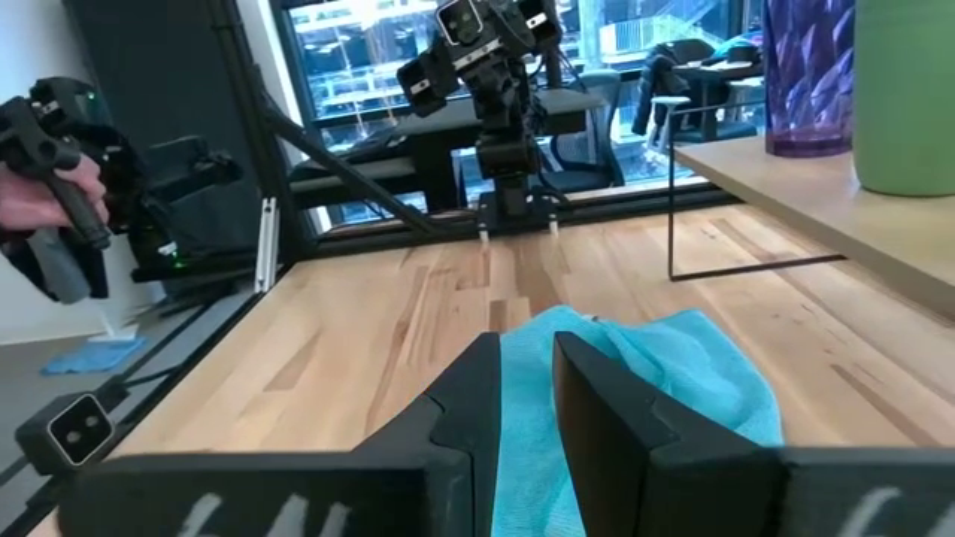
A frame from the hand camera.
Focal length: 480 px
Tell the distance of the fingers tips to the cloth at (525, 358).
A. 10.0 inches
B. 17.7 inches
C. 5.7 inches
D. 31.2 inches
A.
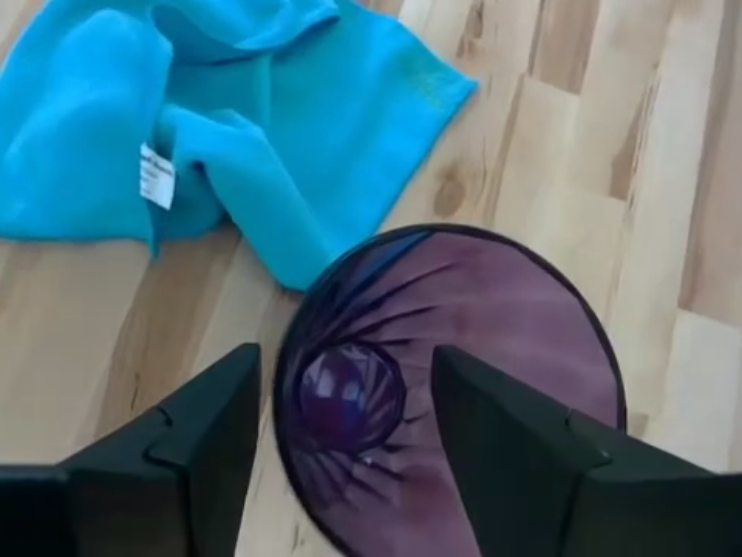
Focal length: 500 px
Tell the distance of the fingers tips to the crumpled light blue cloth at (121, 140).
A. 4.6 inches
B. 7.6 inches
B.
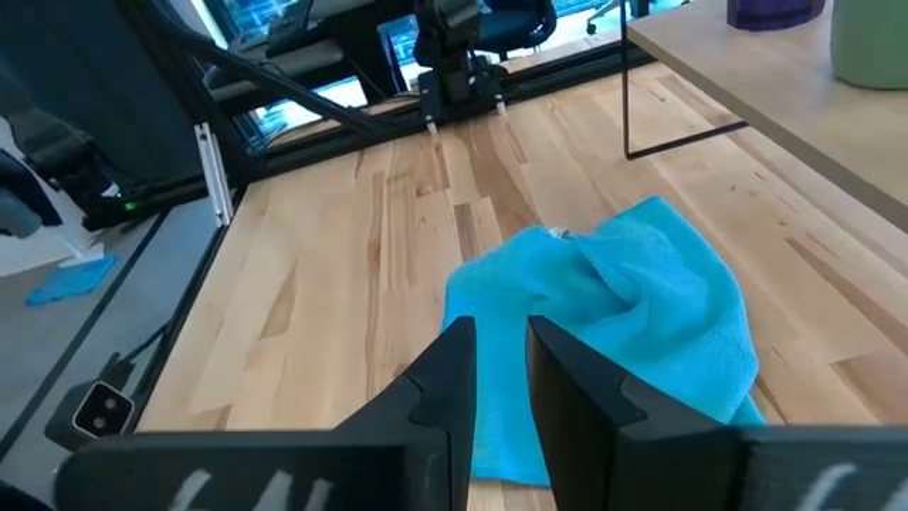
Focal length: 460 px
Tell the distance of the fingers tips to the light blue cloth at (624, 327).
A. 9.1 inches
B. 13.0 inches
A.
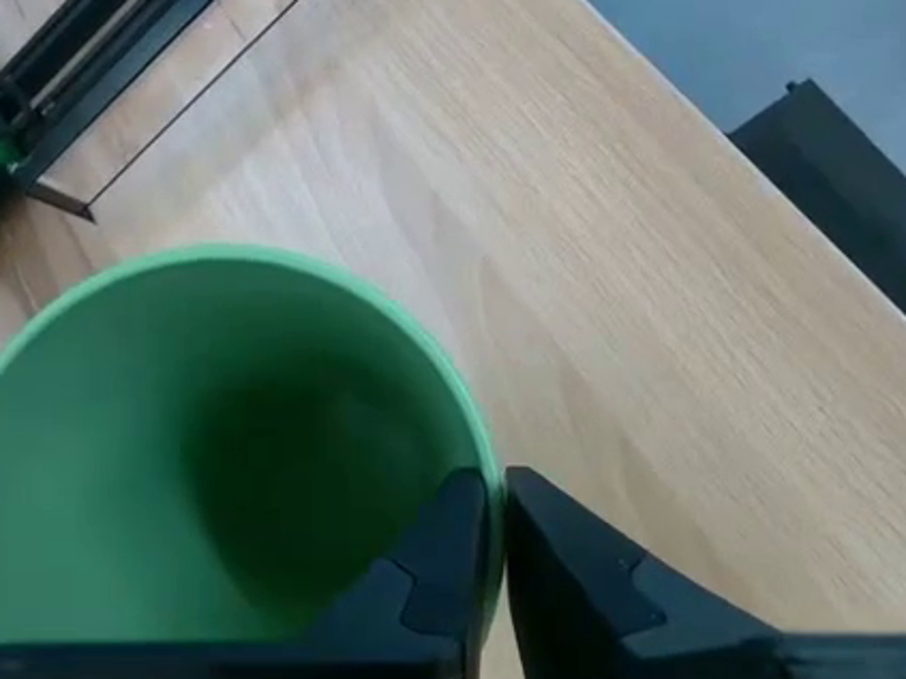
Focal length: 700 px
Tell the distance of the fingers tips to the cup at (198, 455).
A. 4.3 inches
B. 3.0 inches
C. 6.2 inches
B.
